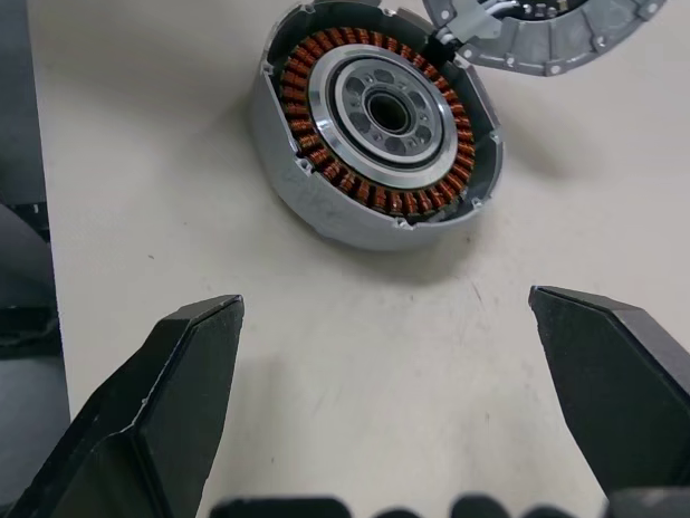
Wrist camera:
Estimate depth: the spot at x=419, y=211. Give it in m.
Depth: 0.157 m.
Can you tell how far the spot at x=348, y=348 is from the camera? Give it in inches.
6.0 in.
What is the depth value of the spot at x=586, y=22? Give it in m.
That's 0.176 m.
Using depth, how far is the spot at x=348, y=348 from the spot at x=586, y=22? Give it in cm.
Approximately 16.0 cm.
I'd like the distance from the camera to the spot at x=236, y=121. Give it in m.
About 0.168 m from the camera.
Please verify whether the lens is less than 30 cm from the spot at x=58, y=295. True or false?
true
